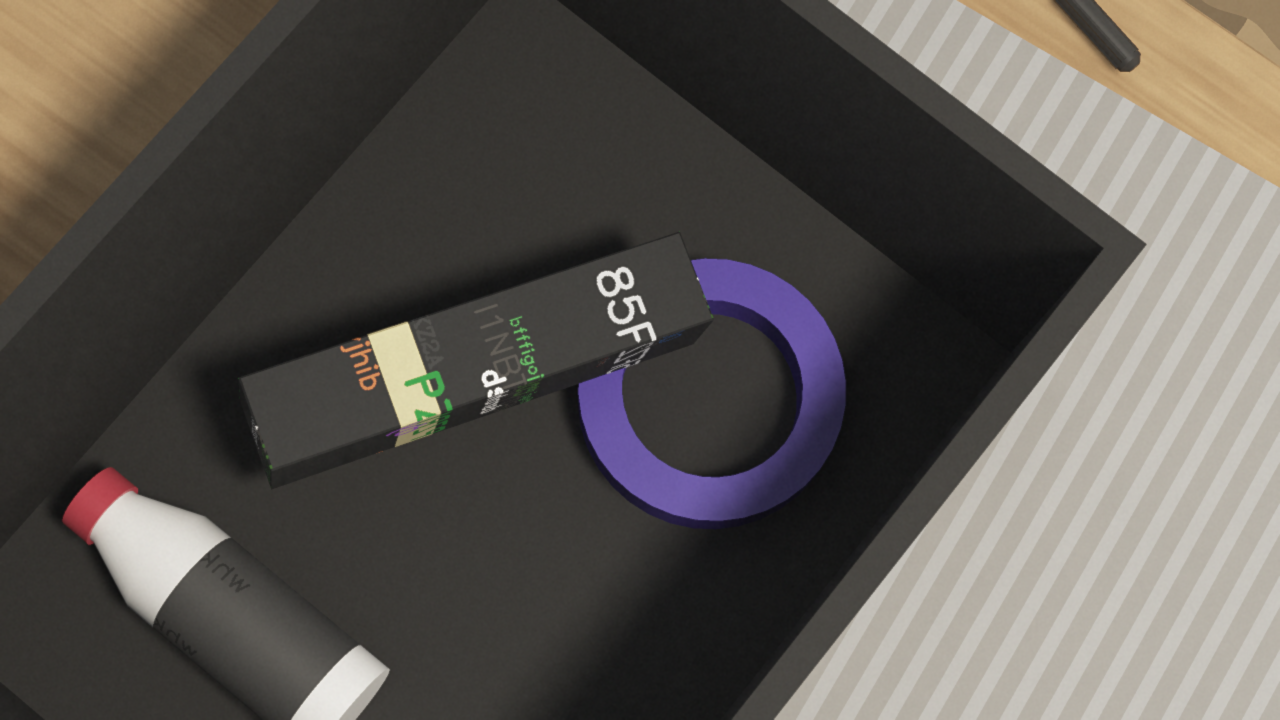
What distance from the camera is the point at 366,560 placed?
3.046 feet

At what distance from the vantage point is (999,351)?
959 mm

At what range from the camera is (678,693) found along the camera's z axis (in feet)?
3.022

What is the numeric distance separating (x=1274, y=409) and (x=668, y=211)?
27.7cm

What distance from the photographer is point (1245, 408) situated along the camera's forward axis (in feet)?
3.152

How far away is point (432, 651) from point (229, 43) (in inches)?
11.23

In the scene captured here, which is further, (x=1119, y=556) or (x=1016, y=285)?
(x=1119, y=556)

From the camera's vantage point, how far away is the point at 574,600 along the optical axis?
36.54 inches

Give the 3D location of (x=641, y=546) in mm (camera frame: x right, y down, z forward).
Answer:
(1, 79, 934)

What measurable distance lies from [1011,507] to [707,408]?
13.7 cm

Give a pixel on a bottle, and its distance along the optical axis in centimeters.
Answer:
(224, 606), 87.5 centimeters

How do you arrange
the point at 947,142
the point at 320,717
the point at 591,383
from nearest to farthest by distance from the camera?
1. the point at 947,142
2. the point at 320,717
3. the point at 591,383

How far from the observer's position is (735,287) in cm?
93.6

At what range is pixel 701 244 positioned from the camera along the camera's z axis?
965mm

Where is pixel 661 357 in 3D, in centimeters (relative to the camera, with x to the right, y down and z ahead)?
(0.9, -0.1, 95.3)

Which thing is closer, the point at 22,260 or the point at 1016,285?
the point at 1016,285

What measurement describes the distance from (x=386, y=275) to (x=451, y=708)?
0.188 metres

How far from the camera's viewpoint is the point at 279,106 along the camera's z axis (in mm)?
847
